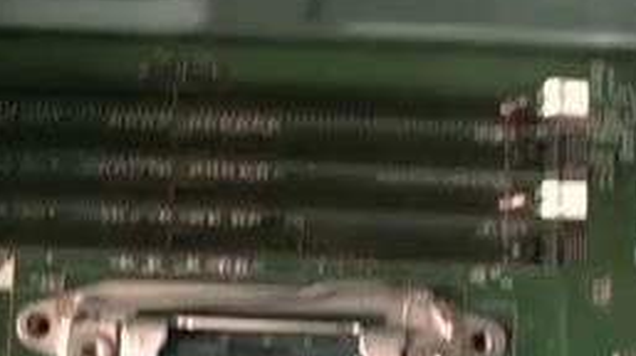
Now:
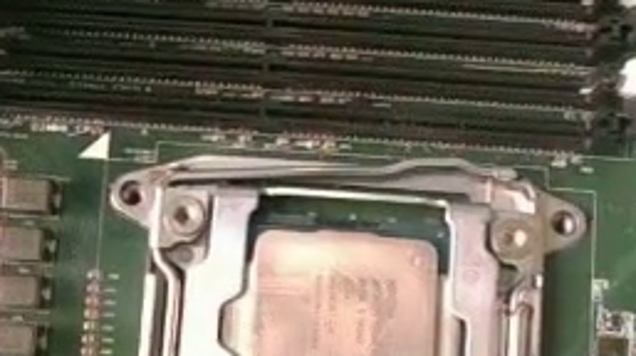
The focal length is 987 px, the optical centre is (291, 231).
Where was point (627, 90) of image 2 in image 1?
[544, 210]
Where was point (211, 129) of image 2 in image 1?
[118, 252]
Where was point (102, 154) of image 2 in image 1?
[7, 283]
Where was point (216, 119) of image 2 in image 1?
[123, 242]
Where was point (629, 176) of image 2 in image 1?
[550, 288]
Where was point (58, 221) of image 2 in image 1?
out of view
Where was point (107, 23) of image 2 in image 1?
[5, 145]
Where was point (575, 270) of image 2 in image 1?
out of view
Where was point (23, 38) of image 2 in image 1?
out of view
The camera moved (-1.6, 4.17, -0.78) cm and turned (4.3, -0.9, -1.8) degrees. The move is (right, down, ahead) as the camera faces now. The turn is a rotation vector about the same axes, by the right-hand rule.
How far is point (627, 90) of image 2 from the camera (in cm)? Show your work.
Same point in image 1: (544, 210)
Lens distortion: small
Corrected for the turn = (544, 210) rotated by (-4.3, 0.9, 1.8) degrees = (560, 292)
Disparity in y = 292 - 90 = 202 px
Pixels from centre = 292 - 231 = 61 px
Depth = (focal length · move down - pixels from centre · move ahead) / disparity = (987 · 4.17 - 61 · (-0.78)) / 202 = (4115.79 - (-47.58)) / 202 = 4163.37 / 202 = 20.6 cm
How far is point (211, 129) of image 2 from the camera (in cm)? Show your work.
Same point in image 1: (118, 252)
Lens distortion: small
Corrected for the turn = (118, 252) rotated by (-4.3, 0.9, 1.8) degrees = (132, 321)
Disparity in y = 321 - 129 = 192 px
Pixels from centre = 321 - 231 = 90 px
Depth = (focal length · move down - pixels from centre · move ahead) / disparity = (987 · 4.17 - 90 · (-0.78)) / 192 = (4115.79 - (-70.2)) / 192 = 4185.99 / 192 = 21.8 cm
